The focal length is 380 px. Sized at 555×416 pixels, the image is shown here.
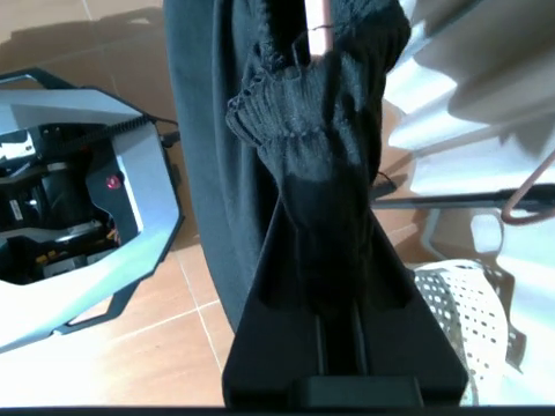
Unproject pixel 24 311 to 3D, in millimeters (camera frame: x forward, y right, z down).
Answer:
(856, -570, 234)

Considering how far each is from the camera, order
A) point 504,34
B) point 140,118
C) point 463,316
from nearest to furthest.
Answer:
point 504,34
point 140,118
point 463,316

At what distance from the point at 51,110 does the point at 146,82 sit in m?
0.340

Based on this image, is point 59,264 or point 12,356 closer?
point 59,264

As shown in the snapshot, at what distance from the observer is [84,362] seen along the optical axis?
1.127m

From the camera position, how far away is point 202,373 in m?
1.173

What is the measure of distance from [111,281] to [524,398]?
45.62 inches

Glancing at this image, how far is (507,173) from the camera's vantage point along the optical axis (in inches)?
30.42

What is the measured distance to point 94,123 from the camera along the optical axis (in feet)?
2.809

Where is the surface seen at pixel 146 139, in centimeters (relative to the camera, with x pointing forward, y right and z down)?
(87.8, -30.4, -16.0)

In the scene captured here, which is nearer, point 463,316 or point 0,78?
point 0,78

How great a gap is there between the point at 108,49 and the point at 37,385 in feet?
3.308

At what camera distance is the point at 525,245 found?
0.823m

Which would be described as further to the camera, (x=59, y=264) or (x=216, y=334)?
(x=216, y=334)

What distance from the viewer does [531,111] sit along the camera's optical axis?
0.704 meters

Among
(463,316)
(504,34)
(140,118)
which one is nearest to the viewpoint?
(504,34)

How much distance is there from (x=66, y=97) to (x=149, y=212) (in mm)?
315

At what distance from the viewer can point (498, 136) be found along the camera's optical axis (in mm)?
821

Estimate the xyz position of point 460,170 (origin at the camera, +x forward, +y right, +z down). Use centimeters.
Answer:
(95.1, 47.7, -9.8)

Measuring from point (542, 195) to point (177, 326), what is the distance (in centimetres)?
104.3

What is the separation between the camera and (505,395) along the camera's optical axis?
1.131m

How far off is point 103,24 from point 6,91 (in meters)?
0.391

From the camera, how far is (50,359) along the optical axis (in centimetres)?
111.2
